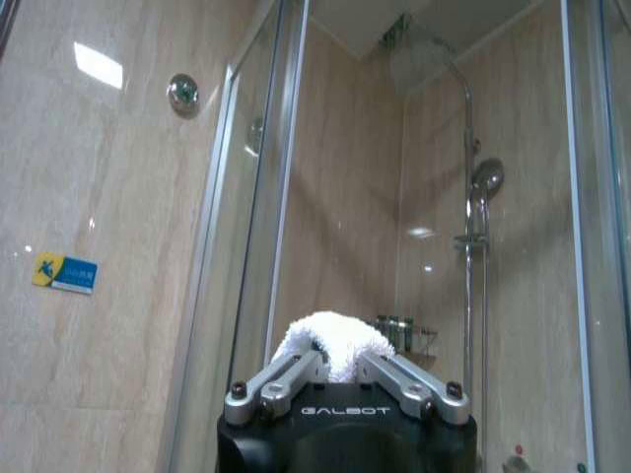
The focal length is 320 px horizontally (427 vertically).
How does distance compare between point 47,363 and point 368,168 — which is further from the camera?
point 368,168

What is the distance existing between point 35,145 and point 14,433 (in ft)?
1.61

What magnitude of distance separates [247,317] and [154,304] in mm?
407

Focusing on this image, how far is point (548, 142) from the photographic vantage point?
0.98 m

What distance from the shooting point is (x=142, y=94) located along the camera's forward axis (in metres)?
0.91

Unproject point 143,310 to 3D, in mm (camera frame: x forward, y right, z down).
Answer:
(849, -472, 141)

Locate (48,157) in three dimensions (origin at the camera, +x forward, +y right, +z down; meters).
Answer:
(0.780, -0.668, -0.153)

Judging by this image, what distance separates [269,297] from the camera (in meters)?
0.60

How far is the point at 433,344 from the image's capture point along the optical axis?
45.56 inches

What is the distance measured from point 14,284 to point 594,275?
1.14 metres

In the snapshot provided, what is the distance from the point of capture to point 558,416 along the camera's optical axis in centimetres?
84.2

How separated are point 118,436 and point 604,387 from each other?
983 mm

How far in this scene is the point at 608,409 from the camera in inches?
18.12

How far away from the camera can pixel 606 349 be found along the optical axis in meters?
0.47

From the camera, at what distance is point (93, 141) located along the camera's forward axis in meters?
0.83

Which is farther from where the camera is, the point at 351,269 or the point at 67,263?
the point at 351,269

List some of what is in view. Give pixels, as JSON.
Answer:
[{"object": "towel", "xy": [334, 343]}]
